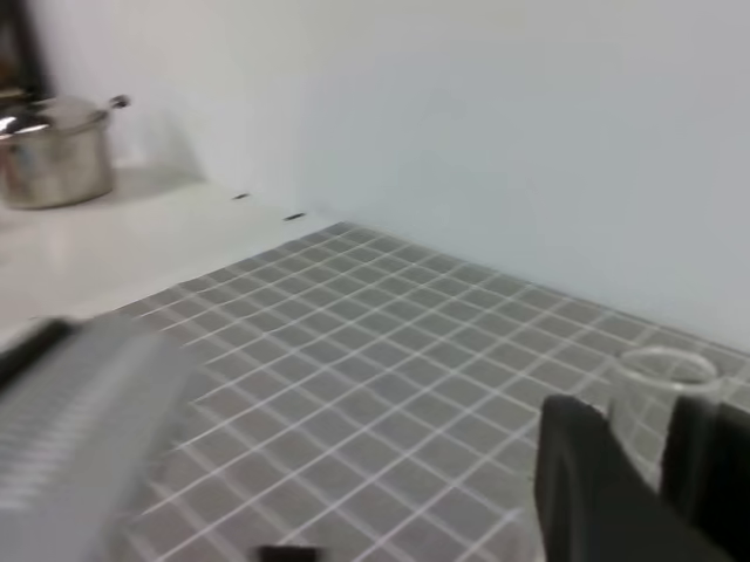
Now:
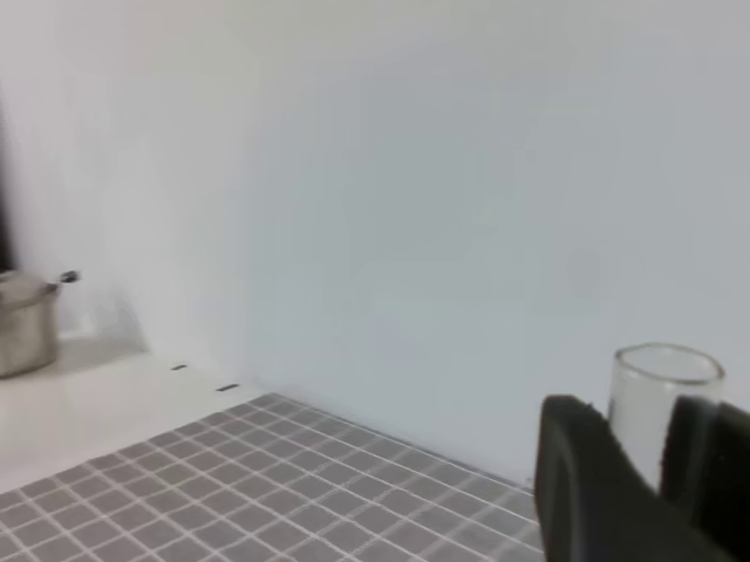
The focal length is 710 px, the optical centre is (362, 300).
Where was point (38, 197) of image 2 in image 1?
[71, 14]
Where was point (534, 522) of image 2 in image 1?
[633, 343]
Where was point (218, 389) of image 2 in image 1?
[286, 218]
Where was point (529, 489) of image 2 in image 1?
[622, 312]
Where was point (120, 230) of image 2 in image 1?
[167, 49]
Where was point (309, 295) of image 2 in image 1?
[386, 118]
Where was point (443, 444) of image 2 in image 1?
[530, 270]
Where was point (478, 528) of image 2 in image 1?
[577, 348]
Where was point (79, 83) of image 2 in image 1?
out of view
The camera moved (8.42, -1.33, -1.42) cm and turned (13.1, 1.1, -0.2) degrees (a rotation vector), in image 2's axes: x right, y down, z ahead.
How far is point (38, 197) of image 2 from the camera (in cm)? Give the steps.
Same point in image 1: (71, 14)
Lens distortion: small
Corrected for the turn = (71, 14) rotated by (-13.1, -1.1, 0.2) degrees = (74, 187)
Disparity in x = 74 − 38 = 36 px
Pixels from centre = 74 − 362 = -288 px
Depth = (focal length × move right − pixels from centre × move ahead) / disparity = (710 × 8.42 − (-288) × (-1.42)) / 36 = (5978.2 − 408.96) / 36 = 5569.24 / 36 = 154.7 cm
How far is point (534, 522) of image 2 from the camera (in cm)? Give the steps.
Same point in image 1: (633, 343)
Lens distortion: small
Corrected for the turn = (633, 343) rotated by (-13.1, -1.1, 0.2) degrees = (628, 511)
Disparity in x = 628 − 534 = 94 px
Pixels from centre = 628 − 362 = 266 px
Depth = (focal length × move right − pixels from centre × move ahead) / disparity = (710 × 8.42 − 266 × (-1.42)) / 94 = (5978.2 − (-377.72)) / 94 = 6355.92 / 94 = 67.6 cm
